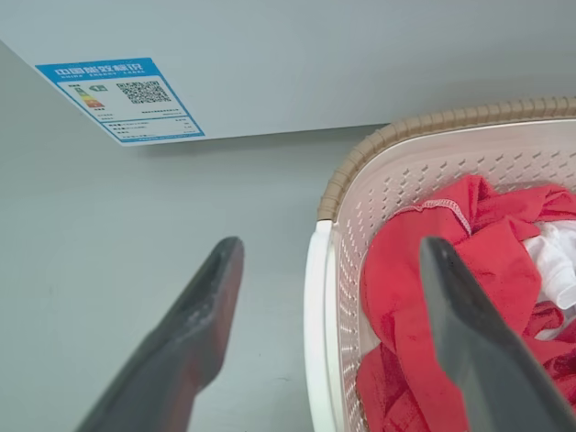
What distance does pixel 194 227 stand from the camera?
1.151 feet

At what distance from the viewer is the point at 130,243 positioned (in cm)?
35.5

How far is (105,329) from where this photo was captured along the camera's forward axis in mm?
340

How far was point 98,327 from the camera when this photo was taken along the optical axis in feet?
1.117

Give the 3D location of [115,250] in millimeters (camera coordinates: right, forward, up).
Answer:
(-132, 355, -27)

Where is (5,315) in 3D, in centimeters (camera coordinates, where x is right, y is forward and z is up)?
(-21.0, 34.6, -7.4)

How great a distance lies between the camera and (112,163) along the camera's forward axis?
1.214 feet

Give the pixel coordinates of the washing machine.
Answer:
(383, 7)

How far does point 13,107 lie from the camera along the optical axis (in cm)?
38.8

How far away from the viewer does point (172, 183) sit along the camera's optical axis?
363 mm

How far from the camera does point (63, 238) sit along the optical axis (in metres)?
0.361
